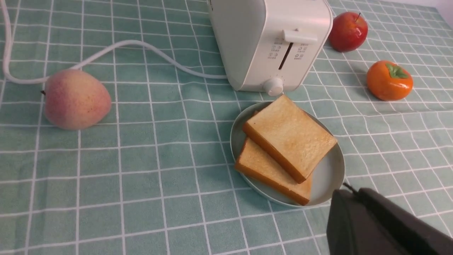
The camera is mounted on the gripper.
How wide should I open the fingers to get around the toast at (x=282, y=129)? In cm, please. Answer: I'd put it at 10.9 centimetres.
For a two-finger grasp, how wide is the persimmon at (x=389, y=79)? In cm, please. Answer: Something like 8.4 centimetres.
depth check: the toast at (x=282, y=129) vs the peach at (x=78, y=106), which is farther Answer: That's the toast.
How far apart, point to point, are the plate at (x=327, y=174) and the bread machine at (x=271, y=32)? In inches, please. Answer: About 8.9 inches, straight-line.
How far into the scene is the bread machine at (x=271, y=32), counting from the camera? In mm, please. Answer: The depth is 436 millimetres.
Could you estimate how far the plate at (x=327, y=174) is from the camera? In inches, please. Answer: Close to 19.1 inches.
